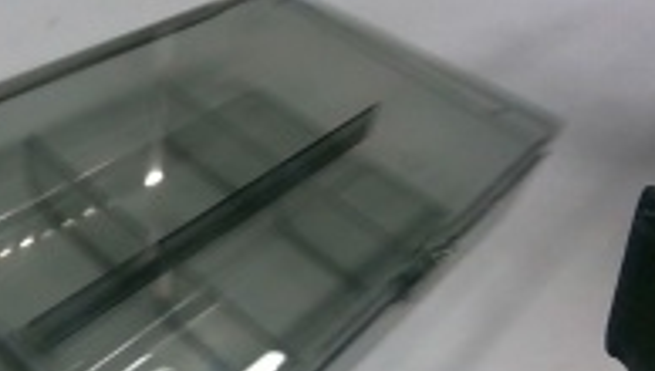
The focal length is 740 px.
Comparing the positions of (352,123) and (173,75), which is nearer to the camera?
(173,75)

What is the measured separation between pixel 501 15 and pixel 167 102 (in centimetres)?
23.1

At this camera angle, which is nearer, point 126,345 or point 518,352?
point 126,345

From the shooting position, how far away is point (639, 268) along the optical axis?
0.09 meters

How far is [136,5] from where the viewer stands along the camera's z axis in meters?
0.35

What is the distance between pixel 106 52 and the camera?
23.4 cm

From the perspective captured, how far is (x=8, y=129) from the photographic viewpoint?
21.1 cm

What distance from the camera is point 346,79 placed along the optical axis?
277 mm

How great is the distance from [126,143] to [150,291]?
0.07 metres

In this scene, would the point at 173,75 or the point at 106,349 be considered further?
the point at 173,75

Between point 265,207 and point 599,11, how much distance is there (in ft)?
1.00

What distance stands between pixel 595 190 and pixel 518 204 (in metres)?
0.04

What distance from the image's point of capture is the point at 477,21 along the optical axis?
1.415ft

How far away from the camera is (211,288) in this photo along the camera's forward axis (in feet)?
0.77

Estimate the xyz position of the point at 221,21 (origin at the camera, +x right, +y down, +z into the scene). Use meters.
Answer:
(-0.041, -0.062, 0.275)

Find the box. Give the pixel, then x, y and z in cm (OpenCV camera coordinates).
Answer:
[194,247], at (-4.5, 2.1, 24.1)

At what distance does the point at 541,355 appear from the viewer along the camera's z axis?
253mm

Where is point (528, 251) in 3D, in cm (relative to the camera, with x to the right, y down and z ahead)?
(7.2, 2.4, 29.2)
